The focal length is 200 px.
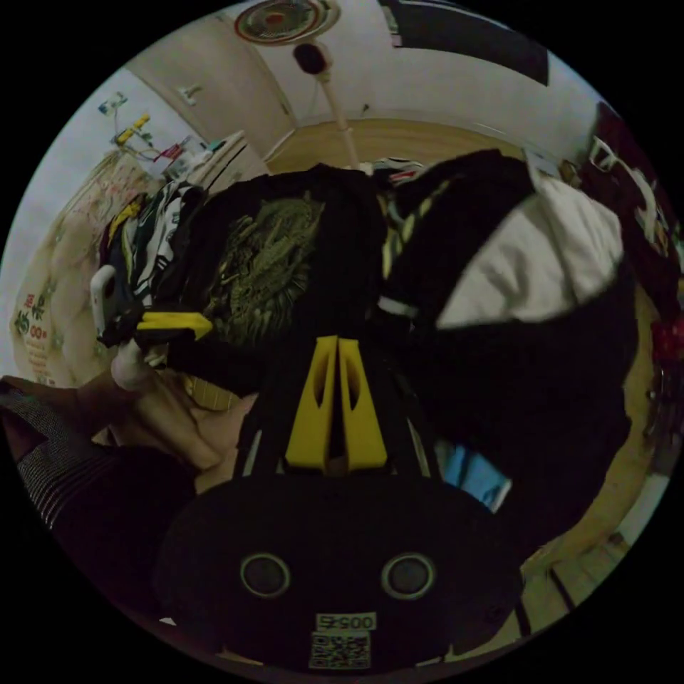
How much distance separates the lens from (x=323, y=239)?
54.6 centimetres

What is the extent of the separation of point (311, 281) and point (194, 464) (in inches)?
24.67

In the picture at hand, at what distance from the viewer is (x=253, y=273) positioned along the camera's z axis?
585 millimetres

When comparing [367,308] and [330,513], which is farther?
[367,308]

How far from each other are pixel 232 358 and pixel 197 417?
222mm

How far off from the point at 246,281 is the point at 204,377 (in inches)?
14.44

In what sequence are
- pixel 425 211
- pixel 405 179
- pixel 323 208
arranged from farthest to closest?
pixel 323 208 → pixel 405 179 → pixel 425 211

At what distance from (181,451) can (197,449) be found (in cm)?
7.4

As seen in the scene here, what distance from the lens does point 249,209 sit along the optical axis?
639 millimetres

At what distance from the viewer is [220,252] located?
0.651 metres

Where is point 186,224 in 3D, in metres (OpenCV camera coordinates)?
(-0.835, -0.655, 0.746)

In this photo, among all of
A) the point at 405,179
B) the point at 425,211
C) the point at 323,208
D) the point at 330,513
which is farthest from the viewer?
the point at 323,208

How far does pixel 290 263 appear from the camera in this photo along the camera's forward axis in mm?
562

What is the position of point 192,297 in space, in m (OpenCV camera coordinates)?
(-0.622, -0.207, 0.671)

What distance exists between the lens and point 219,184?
1013 millimetres

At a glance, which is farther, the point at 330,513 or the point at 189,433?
the point at 189,433

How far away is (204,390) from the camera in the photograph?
608mm

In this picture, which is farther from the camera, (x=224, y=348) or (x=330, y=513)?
(x=224, y=348)

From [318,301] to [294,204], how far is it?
38.6 centimetres

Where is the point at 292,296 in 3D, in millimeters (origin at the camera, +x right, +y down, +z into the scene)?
(-147, -149, 555)

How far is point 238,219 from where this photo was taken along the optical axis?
648 mm

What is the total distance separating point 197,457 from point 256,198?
93.2 cm

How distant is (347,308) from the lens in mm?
507
